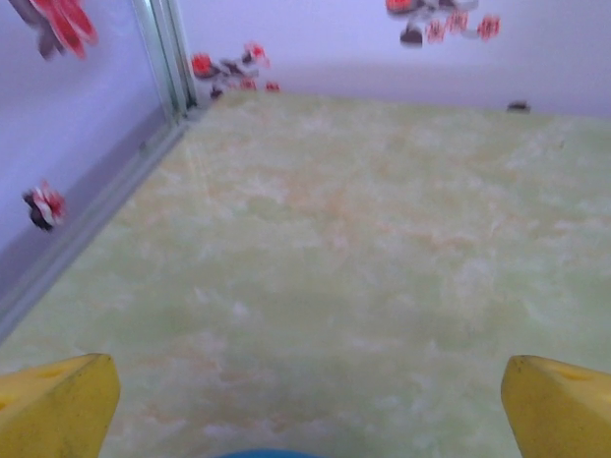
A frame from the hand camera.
| distance the surface at [204, 112] to the surface at [491, 313] | 37.0 cm |
| dist the surface at [444, 331] to the surface at [455, 152] | 20.0 cm |
| closer to viewer the surface at [482, 411] vs the surface at [204, 112] | The surface at [482, 411] |
| spatial distance the surface at [255, 287] to the surface at [482, 411] | 14.6 cm |
| the surface at [255, 287] range from camera | 25.3 cm |
| the surface at [79, 321] distance from viewpoint | 23.7 cm |
| measured depth of the surface at [444, 331] | 22.6 cm |
